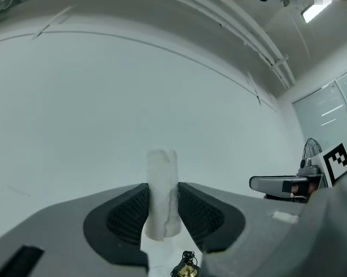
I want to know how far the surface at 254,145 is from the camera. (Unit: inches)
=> 34.6 in
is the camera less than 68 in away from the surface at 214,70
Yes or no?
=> Yes
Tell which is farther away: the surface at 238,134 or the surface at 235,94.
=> The surface at 235,94
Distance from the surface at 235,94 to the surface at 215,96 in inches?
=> 13.4 in
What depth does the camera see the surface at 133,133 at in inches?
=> 19.3 in
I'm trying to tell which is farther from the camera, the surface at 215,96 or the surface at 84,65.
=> The surface at 215,96
